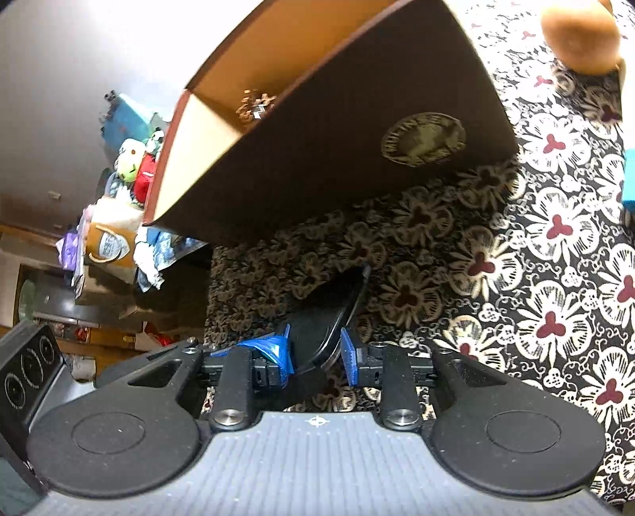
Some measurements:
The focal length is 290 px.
How far back from the lens is the box @ (357, 139)?
Answer:
roughly 127 mm
Distance from the black disc @ (329, 318) to the box @ (357, 139)?
Answer:
roughly 84 mm
I'd like the distance from the camera to the black disc @ (329, 318).
Answer:
roughly 136 mm
Determine the distance from the point at (107, 334) to the point at (473, 153).
Answer:
roughly 4140 mm
